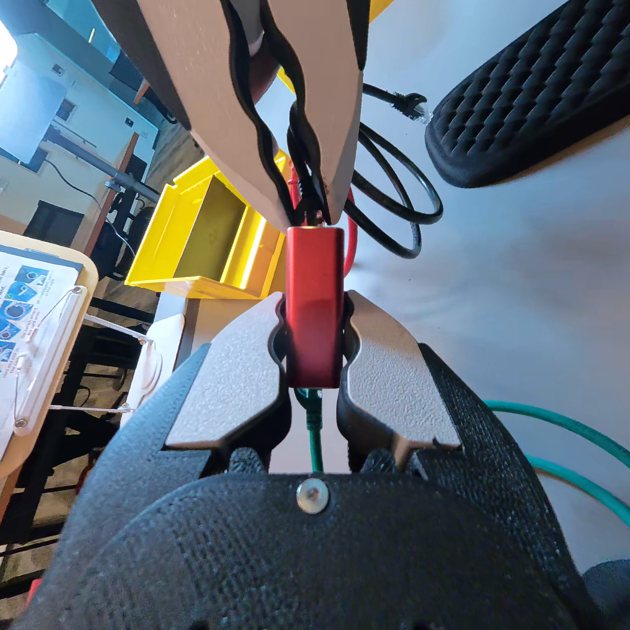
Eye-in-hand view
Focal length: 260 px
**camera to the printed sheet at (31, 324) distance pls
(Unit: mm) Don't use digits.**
three hundred seventy-seven millimetres

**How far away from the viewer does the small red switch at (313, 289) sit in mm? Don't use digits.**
one hundred four millimetres

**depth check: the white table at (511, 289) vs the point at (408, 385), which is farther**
the white table at (511, 289)

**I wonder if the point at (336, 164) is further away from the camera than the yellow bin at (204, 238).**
no

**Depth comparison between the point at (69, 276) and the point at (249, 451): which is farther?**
the point at (69, 276)

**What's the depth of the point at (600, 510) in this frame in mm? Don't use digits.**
one hundred forty millimetres

